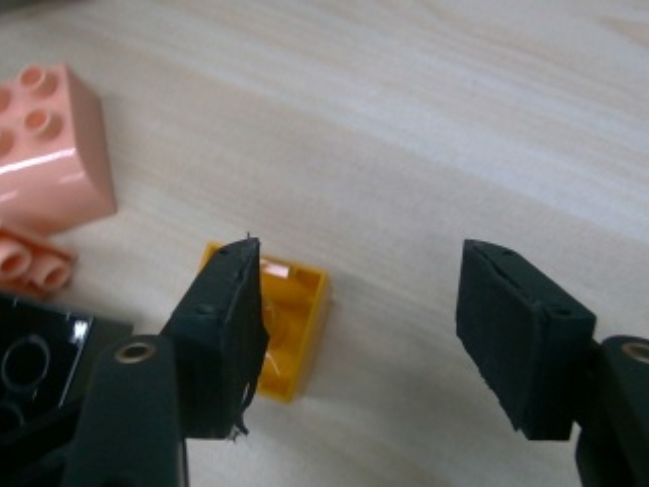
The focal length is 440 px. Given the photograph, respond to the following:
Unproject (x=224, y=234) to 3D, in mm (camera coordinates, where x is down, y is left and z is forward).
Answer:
(-3, 31, 138)

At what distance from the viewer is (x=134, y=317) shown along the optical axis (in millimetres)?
133

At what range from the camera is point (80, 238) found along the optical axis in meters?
0.14

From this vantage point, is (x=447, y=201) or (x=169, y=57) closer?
(x=447, y=201)

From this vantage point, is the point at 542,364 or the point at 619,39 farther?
the point at 619,39

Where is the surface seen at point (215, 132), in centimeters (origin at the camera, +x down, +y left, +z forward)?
(-3.7, 3.7, 14.9)

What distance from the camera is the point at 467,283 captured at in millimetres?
93

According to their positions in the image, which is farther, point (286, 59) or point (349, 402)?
point (286, 59)

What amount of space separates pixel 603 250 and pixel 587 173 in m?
0.02

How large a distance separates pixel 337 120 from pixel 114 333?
9.2cm

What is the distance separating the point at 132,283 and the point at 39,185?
4.0 cm

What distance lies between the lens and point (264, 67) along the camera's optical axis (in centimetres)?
15.4

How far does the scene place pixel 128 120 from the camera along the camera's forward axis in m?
0.15

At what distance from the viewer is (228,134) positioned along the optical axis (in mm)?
148

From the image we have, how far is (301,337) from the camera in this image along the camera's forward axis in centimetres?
10.1

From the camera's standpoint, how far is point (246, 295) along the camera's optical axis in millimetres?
81

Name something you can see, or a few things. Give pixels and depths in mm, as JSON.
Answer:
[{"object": "orange brick", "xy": [293, 327], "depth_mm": 106}, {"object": "black brick", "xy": [23, 366], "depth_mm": 110}, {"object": "pink four-stud brick", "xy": [45, 149], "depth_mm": 131}]

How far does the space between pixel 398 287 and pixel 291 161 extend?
0.05 metres
